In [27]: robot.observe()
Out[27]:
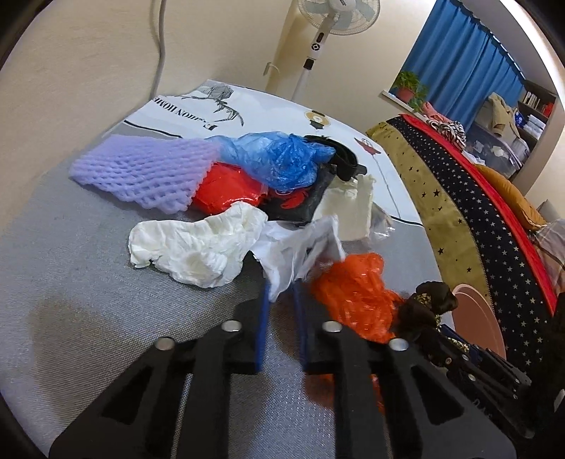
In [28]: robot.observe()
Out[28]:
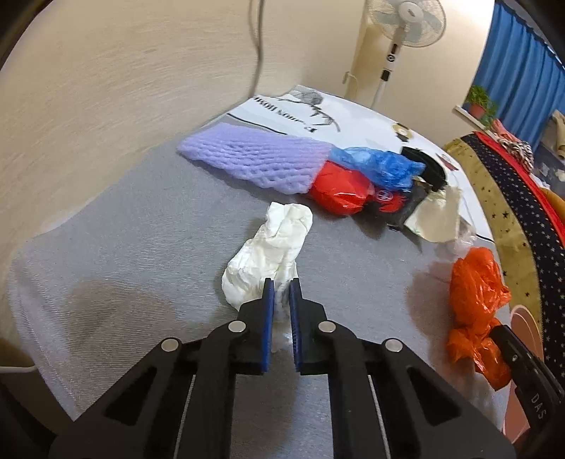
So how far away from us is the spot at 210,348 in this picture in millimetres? Looks like 63 mm.
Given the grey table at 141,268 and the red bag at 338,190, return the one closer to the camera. Going with the grey table.
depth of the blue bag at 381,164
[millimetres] The blue bag at 381,164 sits about 196 mm away.
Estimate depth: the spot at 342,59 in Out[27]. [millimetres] Somewhere near 1062 mm.
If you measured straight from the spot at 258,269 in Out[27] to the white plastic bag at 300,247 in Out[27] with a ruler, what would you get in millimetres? About 47 mm, straight-line.
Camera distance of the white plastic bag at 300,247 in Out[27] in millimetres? Its depth is about 131 mm.
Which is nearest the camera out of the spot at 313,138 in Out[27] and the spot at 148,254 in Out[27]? It looks like the spot at 148,254 in Out[27] is nearer.
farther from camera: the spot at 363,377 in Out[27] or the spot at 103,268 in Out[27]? That's the spot at 103,268 in Out[27].
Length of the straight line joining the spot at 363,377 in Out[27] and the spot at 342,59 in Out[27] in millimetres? Best guess: 1584 mm.
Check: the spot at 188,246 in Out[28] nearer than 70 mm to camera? No
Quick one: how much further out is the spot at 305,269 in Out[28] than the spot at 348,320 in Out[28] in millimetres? 21 mm behind.
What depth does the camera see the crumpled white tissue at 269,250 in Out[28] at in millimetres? Maybe 136 mm.
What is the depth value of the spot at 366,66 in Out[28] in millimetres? I'd estimate 1062 mm.
